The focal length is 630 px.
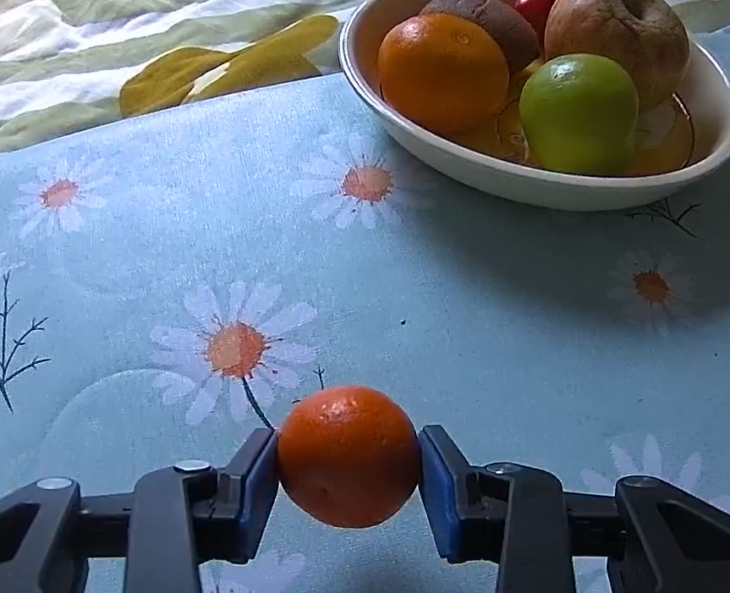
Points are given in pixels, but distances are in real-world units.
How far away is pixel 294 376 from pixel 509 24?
20.1cm

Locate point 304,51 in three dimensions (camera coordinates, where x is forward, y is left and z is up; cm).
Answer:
(62.9, 6.2, 25.9)

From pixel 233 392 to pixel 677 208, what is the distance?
20.8 centimetres

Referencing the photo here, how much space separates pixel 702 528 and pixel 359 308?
0.160 meters

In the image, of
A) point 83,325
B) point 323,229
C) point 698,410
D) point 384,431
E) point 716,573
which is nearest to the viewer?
point 716,573

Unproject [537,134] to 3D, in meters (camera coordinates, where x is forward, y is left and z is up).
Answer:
(0.241, -0.069, 0.065)

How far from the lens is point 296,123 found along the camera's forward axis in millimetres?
298

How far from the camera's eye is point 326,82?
320mm

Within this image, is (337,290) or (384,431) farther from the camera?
(337,290)

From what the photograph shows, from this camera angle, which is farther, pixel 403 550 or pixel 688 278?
pixel 688 278

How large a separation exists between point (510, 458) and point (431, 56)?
162 mm

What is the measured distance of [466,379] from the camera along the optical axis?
0.212 m

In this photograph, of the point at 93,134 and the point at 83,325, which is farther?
the point at 93,134

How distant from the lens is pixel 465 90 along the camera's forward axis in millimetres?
254

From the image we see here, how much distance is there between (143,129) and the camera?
300 millimetres

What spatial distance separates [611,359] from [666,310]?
36 mm

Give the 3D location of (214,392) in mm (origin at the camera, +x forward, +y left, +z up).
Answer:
(210, 51, -33)

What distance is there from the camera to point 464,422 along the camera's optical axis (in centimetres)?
20.2

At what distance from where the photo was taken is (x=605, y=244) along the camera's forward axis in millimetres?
248

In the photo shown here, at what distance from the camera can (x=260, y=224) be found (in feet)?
0.844

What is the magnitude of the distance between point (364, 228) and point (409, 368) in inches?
2.67

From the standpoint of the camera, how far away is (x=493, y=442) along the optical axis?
0.197m

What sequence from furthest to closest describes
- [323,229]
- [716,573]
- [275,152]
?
[275,152], [323,229], [716,573]
